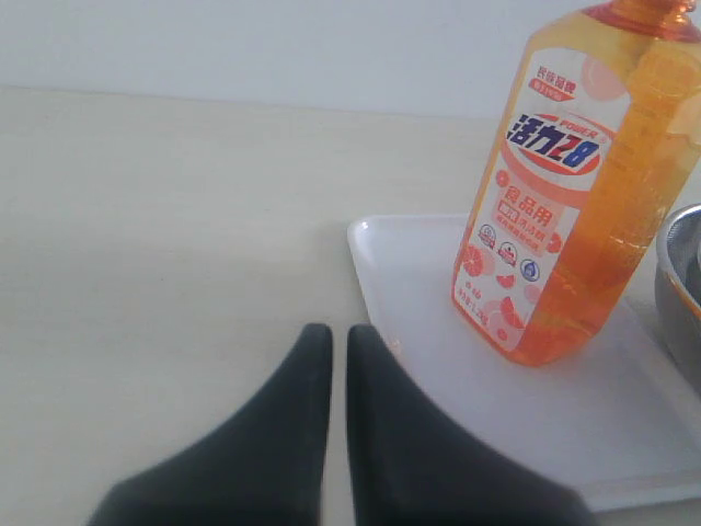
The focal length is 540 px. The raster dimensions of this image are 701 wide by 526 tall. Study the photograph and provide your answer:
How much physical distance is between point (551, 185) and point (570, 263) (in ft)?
0.139

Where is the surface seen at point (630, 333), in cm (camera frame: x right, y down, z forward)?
(19.1, 6.4, 36.9)

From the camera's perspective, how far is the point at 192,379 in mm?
305

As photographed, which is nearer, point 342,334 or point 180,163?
point 342,334

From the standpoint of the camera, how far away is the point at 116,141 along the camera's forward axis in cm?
53.6

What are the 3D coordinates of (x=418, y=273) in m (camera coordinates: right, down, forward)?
(0.053, 0.026, 0.406)

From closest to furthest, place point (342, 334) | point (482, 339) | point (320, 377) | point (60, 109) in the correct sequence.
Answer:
point (320, 377), point (342, 334), point (482, 339), point (60, 109)

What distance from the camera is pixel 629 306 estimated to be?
394mm

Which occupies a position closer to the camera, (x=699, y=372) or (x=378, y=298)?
(x=699, y=372)

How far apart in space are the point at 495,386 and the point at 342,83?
426mm

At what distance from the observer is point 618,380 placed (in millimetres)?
333

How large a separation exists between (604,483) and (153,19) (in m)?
0.569

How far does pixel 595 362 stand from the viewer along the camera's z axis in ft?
1.129

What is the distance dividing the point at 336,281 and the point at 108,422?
17.0 centimetres

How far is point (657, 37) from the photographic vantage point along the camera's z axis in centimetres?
22.9

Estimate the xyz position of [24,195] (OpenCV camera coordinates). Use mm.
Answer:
(-264, -35, 444)

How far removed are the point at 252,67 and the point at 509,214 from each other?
41.5 cm

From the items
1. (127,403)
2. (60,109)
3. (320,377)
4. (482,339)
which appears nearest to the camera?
(320,377)

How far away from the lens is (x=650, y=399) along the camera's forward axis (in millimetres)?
323

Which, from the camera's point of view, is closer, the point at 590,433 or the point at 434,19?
the point at 590,433

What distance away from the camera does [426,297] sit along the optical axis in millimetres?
382

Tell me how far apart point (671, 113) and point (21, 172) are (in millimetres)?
484

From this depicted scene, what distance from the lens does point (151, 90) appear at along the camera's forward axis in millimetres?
619
